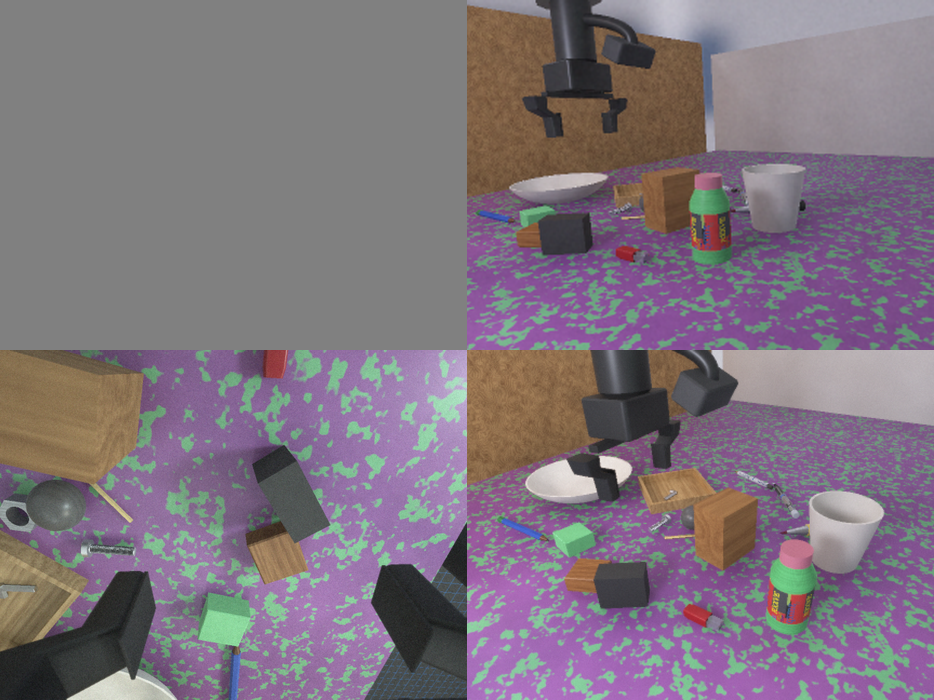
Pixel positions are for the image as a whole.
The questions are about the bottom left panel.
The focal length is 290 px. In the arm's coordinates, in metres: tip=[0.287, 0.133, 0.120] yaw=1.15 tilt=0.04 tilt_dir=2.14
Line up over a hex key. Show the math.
Hex key: at (15, 588)
Where the gripper would land: (241, 466)
Error right in the picture ≈ -0.205 m
Error up in the picture ≈ -0.104 m
Picture right, in the arm's axes = (cos(yaw), sin(yaw)) = (cos(1.15), sin(1.15)) = (0.408, 0.913)
Picture up, in the arm's axes = (-sin(yaw), cos(yaw)) = (-0.913, 0.408)
Move = error right · picture right + error up · picture up = -0.205 · (0.408, 0.913) + (-0.104) · (-0.913, 0.408) = (0.011, -0.230) m
New position = tip + move = (0.287, 0.133) + (0.011, -0.230) = (0.298, -0.097) m
Distance to move = √(0.011² + (-0.230)²) = 0.230 m
Lined up before moving (within 0.02 m)? 0.230 ≥ 0.02, so no
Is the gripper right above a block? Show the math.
Block: at (290, 493)
Where the gripper would land: (241, 466)
Error right in the picture ≈ 0.030 m
Error up in the picture ≈ -0.006 m
Picture right, in the arm's axes = (cos(yaw), sin(yaw)) = (cos(1.15), sin(1.15)) = (0.408, 0.913)
Picture up, in the arm's axes = (-sin(yaw), cos(yaw)) = (-0.913, 0.408)
Move = error right · picture right + error up · picture up = 0.030 · (0.408, 0.913) + (-0.006) · (-0.913, 0.408) = (0.018, 0.025) m
New position = tip + move = (0.287, 0.133) + (0.018, 0.025) = (0.305, 0.158) m
Distance to move = √(0.018² + 0.025²) = 0.031 m
Lined up (within 0.02 m)? 0.031 ≥ 0.02, so no
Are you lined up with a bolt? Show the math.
Bolt: at (92, 547)
Where the gripper would land: (241, 466)
Error right in the picture ≈ -0.125 m
Error up in the picture ≈ -0.063 m
Picture right, in the arm's axes = (cos(yaw), sin(yaw)) = (cos(1.15), sin(1.15)) = (0.408, 0.913)
Picture up, in the arm's axes = (-sin(yaw), cos(yaw)) = (-0.913, 0.408)
Move = error right · picture right + error up · picture up = -0.125 · (0.408, 0.913) + (-0.063) · (-0.913, 0.408) = (0.007, -0.140) m
New position = tip + move = (0.287, 0.133) + (0.007, -0.140) = (0.294, -0.007) m
Distance to move = √(0.007² + (-0.140)²) = 0.140 m
Lined up (within 0.02 m)? 0.140 ≥ 0.02, so no
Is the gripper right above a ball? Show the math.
Ball: at (56, 505)
Where the gripper would land: (241, 466)
Error right in the picture ≈ -0.128 m
Error up in the picture ≈ -0.012 m
Picture right, in the arm's axes = (cos(yaw), sin(yaw)) = (cos(1.15), sin(1.15)) = (0.408, 0.913)
Picture up, in the arm's axes = (-sin(yaw), cos(yaw)) = (-0.913, 0.408)
Move = error right · picture right + error up · picture up = -0.128 · (0.408, 0.913) + (-0.012) · (-0.913, 0.408) = (-0.041, -0.122) m
New position = tip + move = (0.287, 0.133) + (-0.041, -0.122) = (0.246, 0.011) m
Distance to move = √((-0.041)² + (-0.122)²) = 0.129 m
Lined up (within 0.02 m)? 0.129 ≥ 0.02, so no
